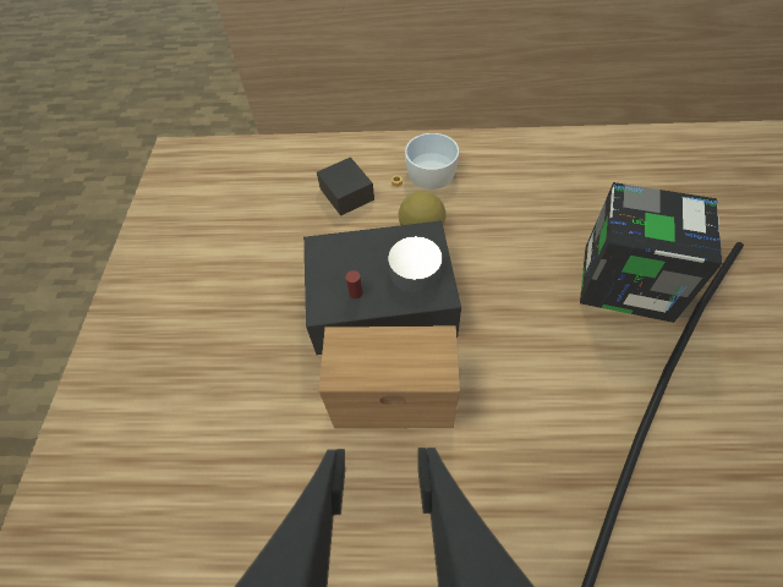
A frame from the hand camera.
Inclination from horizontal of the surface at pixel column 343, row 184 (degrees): 0
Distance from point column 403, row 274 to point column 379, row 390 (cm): 8.7
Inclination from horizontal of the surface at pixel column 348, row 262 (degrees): 0
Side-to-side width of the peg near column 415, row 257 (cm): 3.7
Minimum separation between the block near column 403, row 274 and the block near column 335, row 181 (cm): 5.6
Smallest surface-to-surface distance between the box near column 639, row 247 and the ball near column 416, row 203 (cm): 11.7
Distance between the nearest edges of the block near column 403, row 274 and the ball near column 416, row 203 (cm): 0.8
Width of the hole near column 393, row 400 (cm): 1.6
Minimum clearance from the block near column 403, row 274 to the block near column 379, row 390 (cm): 1.5
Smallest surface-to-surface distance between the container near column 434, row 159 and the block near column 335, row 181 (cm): 3.8
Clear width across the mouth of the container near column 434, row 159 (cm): 4.6
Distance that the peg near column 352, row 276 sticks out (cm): 2.0
